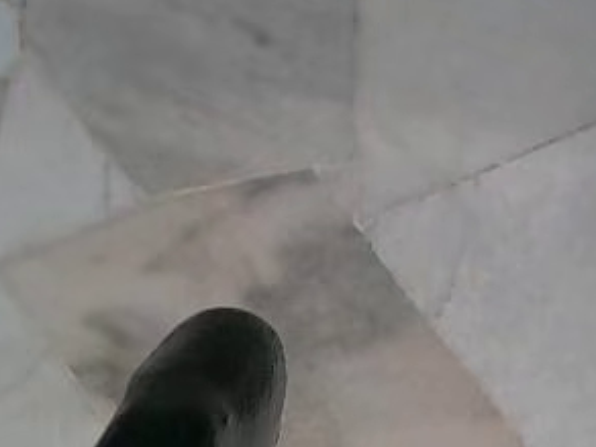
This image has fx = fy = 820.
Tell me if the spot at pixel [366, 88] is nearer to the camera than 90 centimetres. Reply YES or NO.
YES
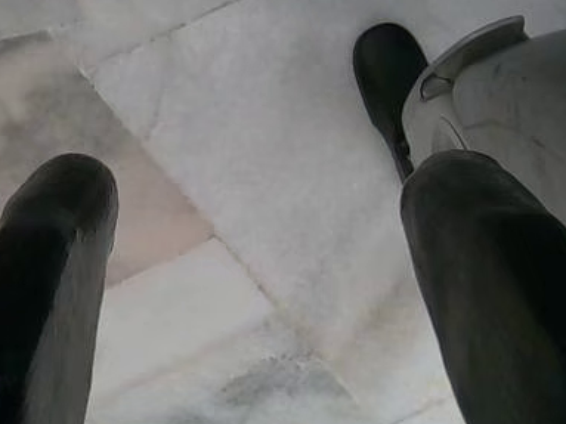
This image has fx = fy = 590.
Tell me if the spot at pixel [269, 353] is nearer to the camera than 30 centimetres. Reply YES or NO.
NO
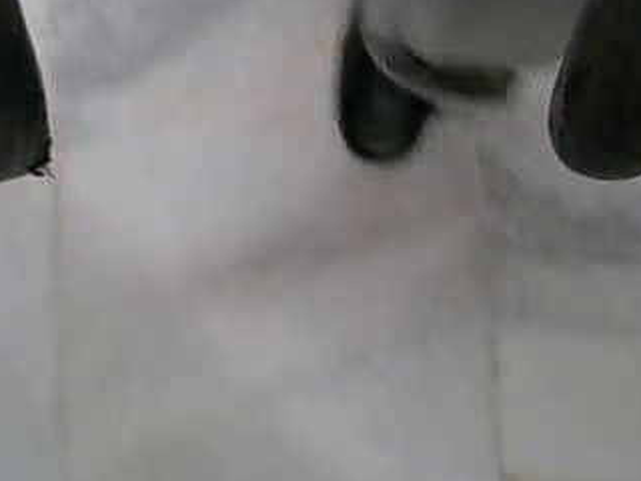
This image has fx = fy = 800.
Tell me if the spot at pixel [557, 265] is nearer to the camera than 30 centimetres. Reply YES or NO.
NO
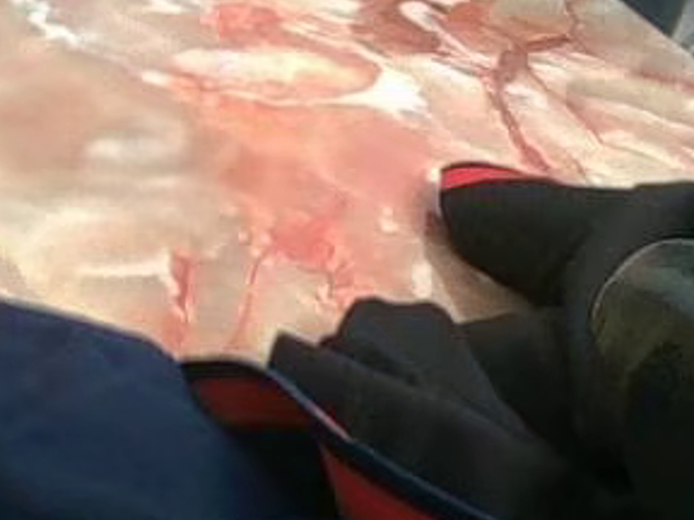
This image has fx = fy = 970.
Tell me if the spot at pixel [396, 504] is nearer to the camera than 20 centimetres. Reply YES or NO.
YES
